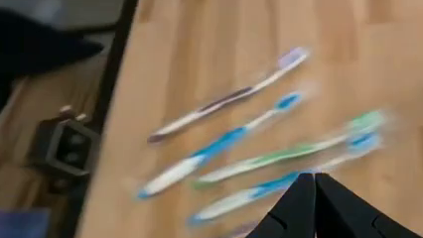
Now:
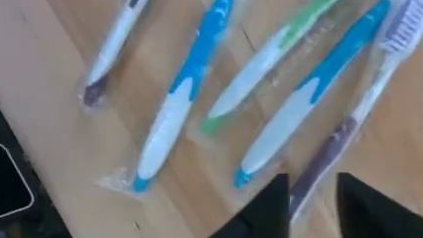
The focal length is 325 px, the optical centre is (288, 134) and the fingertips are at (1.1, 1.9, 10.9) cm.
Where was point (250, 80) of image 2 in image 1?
[229, 172]
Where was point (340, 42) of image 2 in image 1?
[282, 176]
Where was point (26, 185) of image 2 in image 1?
[87, 159]
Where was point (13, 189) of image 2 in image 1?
[83, 158]
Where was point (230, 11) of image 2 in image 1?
[240, 137]
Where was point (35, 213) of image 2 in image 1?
[80, 180]
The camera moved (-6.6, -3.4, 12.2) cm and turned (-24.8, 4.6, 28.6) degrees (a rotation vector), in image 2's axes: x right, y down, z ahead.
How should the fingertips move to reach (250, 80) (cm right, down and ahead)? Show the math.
Same point in image 1: (229, 172)
Lens distortion: small
Corrected for the turn = (229, 172) rotated by (24.8, -4.6, -28.6) degrees = (191, 65)
Shift in x = 191 − 250 = -59 px
Pixels from centre = 191 − 288 = -97 px
Depth = (focal length × move right − pixels from centre × move ahead) / shift = (325 × (-6.6) − (-97) × 12.2) / (-59) = (-2145 − (-1183.4)) / (-59) = -961.6 / (-59) = 16.3 cm
Right of the camera = (x − centre x) × depth / focal length = (250 − 288) × 16.3 / 325 = -1.9 cm
Down from the camera = (y − centre y) × depth / focal length = (80 − 134) × 16.3 / 325 = -2.7 cm
Offset = (right, down, depth) − fingertips = (-1.9, -2.7, 16.3) − (1.1, 1.9, 10.9) = (-3.0, -4.6, 5.4) cm
Would closing now pinch that exact spot? no
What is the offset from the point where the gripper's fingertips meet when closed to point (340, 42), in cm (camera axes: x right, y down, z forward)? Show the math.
Same point in image 1: (282, 176)
Lens distortion: small
Corrected for the turn = (282, 176) rotated by (24.8, -4.6, -28.6) degrees = (242, 42)
Shift in x = 242 − 340 = -98 px
Pixels from centre = 242 − 288 = -46 px
Depth = (focal length × move right − pixels from centre × move ahead) / shift = (325 × (-6.6) − (-46) × 12.2) / (-98) = (-2145 − (-561.2)) / (-98) = -1583.8 / (-98) = 16.2 cm
Right of the camera = (x − centre x) × depth / focal length = (340 − 288) × 16.2 / 325 = 2.6 cm
Down from the camera = (y − centre y) × depth / focal length = (42 − 134) × 16.2 / 325 = -4.6 cm
Offset = (right, down, depth) − fingertips = (2.6, -4.6, 16.2) − (1.1, 1.9, 10.9) = (1.5, -6.5, 5.3) cm
Would closing now pinch that exact spot? no
